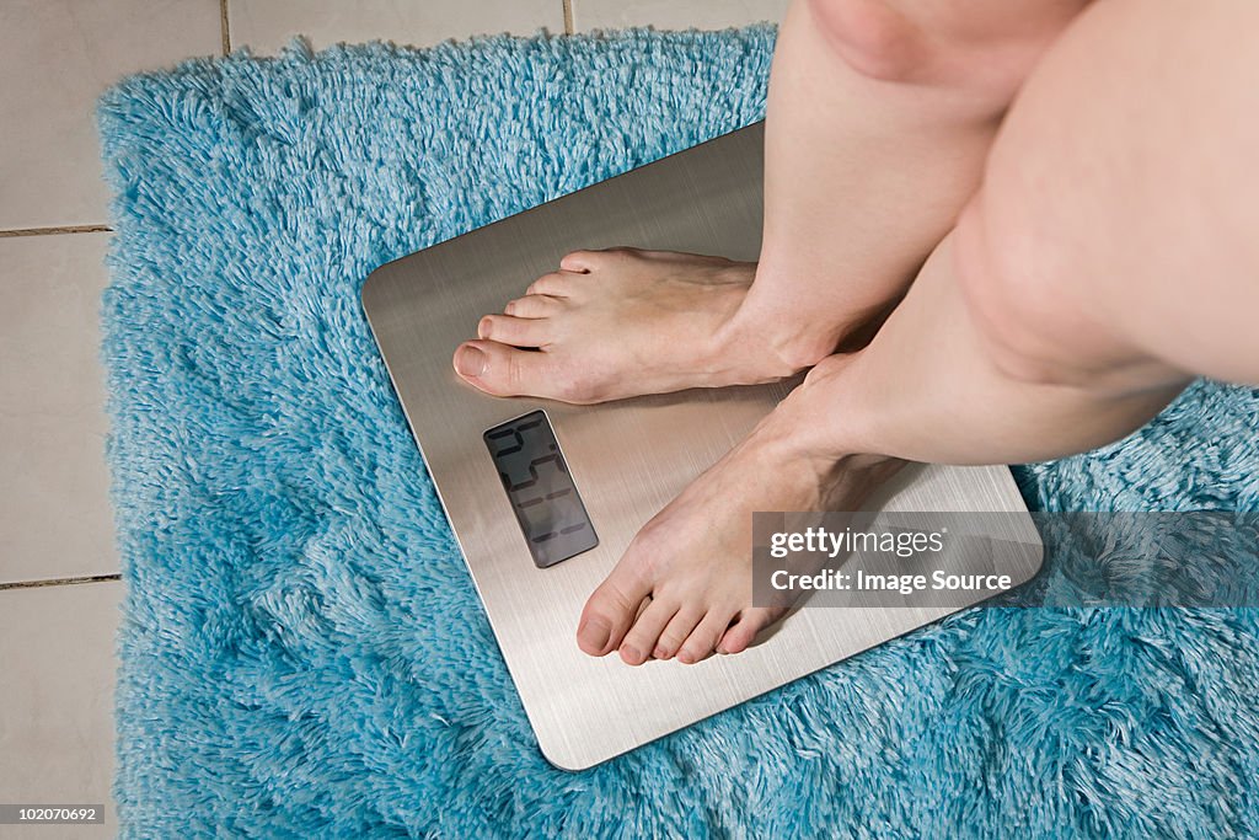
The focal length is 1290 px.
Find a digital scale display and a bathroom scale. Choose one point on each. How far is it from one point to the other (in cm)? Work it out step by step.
Digital scale display: at (540, 488), depth ≈ 75.0 cm
Bathroom scale: at (615, 461), depth ≈ 75.5 cm
Gap in the image plane ≈ 4.6 cm
Depth gap = 75.5 - 75.0 = 0.5 cm
Distance = √(gap in the image plane² + depth gap²) = √(4.6² + 0.5²) = 4.6 cm
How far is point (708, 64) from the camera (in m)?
0.866
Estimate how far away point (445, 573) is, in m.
0.773
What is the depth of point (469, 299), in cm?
78.6
